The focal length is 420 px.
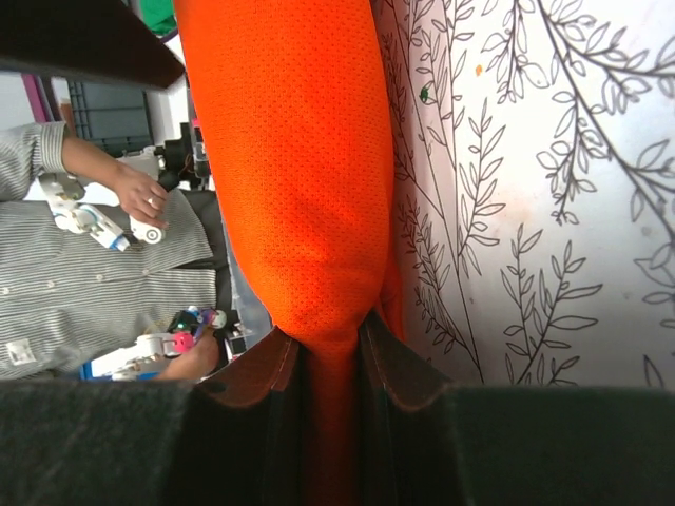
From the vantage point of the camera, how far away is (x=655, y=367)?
6.4 centimetres

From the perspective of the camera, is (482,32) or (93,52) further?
(93,52)

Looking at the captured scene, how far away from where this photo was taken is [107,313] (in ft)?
3.121

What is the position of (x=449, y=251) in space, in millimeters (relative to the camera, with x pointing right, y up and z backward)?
(30, 2, -110)

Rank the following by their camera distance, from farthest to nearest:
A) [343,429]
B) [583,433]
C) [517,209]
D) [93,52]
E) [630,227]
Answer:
[93,52]
[343,429]
[517,209]
[630,227]
[583,433]

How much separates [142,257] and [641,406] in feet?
3.504

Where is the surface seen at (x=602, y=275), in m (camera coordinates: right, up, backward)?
(0.045, -0.003, -0.070)

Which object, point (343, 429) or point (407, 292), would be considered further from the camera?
point (407, 292)

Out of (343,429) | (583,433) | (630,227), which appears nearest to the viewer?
(583,433)

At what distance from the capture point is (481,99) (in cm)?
9.0

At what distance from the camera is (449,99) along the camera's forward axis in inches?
3.93

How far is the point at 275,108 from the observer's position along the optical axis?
0.099 m

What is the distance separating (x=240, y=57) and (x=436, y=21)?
0.048 metres

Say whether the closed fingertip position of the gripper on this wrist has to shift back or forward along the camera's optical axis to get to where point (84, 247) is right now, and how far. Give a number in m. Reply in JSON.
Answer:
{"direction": "forward", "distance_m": 0.774}

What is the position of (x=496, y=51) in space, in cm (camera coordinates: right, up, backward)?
(3.2, 4.2, -8.3)

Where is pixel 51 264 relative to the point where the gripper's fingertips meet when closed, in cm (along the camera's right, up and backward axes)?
(-62.4, 0.5, -74.6)

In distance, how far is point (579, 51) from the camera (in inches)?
2.63

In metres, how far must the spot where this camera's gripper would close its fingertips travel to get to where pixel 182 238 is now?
0.964

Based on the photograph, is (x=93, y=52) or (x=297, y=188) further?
(x=93, y=52)

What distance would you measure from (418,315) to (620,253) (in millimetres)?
72

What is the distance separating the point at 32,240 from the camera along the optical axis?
2.899ft

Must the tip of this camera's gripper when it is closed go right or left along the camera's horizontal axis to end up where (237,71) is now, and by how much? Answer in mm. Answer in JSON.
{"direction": "left", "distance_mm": 23}

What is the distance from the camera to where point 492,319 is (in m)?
0.099

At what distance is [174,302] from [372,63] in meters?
1.018

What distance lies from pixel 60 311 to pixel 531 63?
1.066 m

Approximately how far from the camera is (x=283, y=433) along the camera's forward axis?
0.249ft

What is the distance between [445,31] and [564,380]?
81 millimetres
